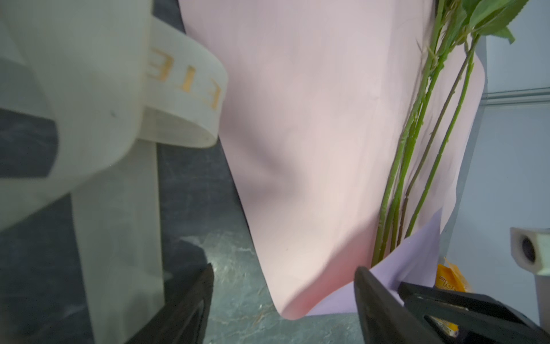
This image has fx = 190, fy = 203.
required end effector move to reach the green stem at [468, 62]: Right 27.1 cm, up 9.1 cm, forward 23.9 cm.
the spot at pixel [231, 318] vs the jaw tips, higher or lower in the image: Lower.
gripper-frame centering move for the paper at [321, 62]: Right 3.0 cm, up 8.9 cm.
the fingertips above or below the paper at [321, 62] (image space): Below.
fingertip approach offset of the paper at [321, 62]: 7.7 cm.
